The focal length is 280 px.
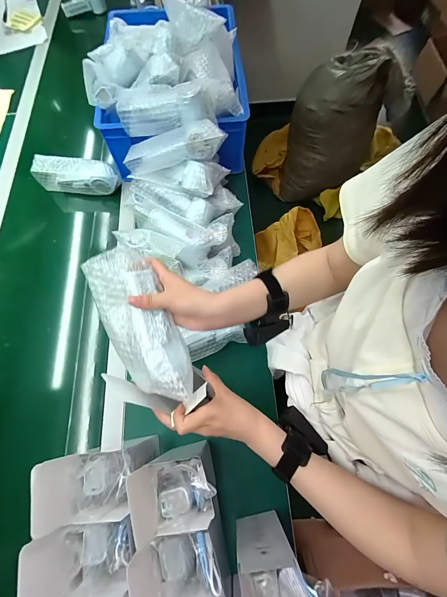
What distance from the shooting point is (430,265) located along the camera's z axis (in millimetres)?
198

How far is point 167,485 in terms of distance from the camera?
366 millimetres

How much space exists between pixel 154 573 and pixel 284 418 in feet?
0.78

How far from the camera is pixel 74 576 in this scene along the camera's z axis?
1.053ft

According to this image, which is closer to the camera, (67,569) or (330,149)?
(67,569)

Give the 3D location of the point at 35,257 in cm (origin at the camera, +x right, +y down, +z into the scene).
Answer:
(-75.5, -16.6, 112.9)

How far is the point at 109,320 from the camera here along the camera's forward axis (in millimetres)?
357

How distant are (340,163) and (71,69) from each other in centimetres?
130.3

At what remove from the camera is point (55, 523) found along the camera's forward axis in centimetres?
31.1

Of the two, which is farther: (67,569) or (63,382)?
(63,382)

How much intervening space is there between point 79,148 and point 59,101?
20.9 centimetres

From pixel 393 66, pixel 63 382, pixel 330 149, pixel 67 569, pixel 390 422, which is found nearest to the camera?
pixel 390 422

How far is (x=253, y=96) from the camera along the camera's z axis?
1.69 meters

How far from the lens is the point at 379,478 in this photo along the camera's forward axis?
35.9 centimetres

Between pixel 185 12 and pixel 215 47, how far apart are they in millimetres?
91

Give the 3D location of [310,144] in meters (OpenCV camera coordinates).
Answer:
(0.449, -0.791, 1.445)

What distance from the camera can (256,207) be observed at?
159.1 centimetres

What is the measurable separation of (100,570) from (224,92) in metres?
0.82

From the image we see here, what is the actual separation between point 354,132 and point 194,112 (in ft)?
3.67

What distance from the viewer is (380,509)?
0.31 meters

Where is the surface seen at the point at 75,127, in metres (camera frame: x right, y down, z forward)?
(-0.689, -0.797, 1.307)

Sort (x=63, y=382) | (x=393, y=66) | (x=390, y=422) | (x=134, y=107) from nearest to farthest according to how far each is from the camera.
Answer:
(x=390, y=422), (x=134, y=107), (x=63, y=382), (x=393, y=66)

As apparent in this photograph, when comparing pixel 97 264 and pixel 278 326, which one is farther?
pixel 278 326
